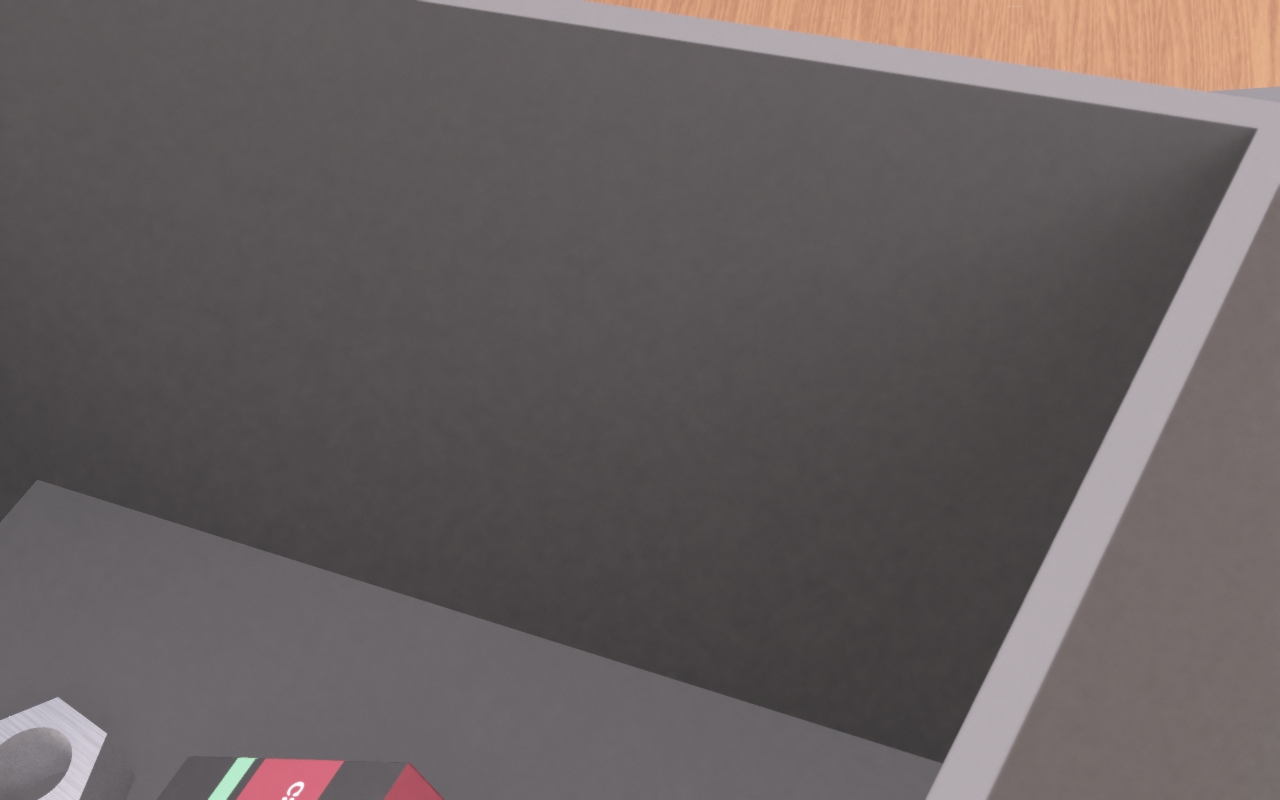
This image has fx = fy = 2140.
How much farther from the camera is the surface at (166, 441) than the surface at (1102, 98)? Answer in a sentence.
The range offset of the surface at (166, 441) beyond the surface at (1102, 98) is 0.255 metres.

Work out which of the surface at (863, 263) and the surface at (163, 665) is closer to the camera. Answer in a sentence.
Measured from the camera, the closer of the surface at (863, 263) and the surface at (163, 665) is the surface at (863, 263).

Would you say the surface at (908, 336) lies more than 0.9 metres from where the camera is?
No

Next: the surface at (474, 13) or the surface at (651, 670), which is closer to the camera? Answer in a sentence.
Comparing the surface at (474, 13) and the surface at (651, 670), the smaller distance from the camera belongs to the surface at (474, 13).

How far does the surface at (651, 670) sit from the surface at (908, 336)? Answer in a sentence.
A straight line from the surface at (908, 336) to the surface at (651, 670) would be 0.177 metres long.

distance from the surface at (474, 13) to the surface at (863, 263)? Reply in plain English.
Straight-line distance, the surface at (474, 13) to the surface at (863, 263): 0.088 metres.

